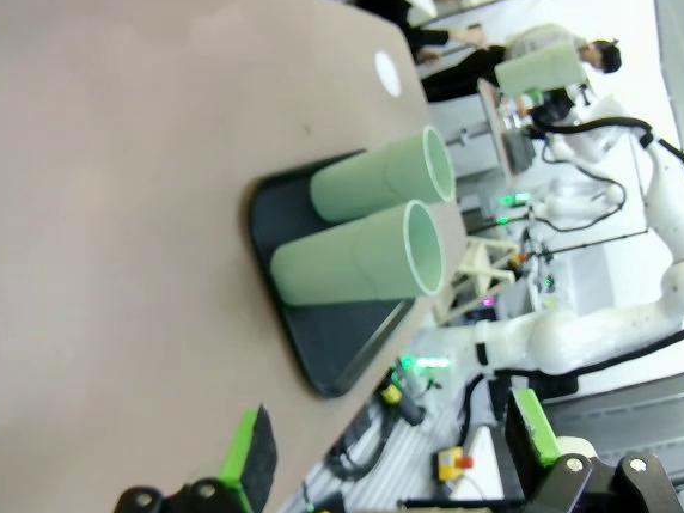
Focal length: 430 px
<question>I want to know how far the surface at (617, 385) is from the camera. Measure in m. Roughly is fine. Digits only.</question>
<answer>3.26</answer>
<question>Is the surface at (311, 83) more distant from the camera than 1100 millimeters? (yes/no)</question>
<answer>No.</answer>
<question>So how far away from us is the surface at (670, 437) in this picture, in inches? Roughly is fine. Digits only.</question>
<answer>113</answer>
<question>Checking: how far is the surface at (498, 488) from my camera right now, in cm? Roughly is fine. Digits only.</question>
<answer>118</answer>
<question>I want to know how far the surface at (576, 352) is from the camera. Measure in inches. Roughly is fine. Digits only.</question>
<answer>32</answer>
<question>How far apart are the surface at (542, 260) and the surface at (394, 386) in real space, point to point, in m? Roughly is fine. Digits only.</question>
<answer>2.22</answer>
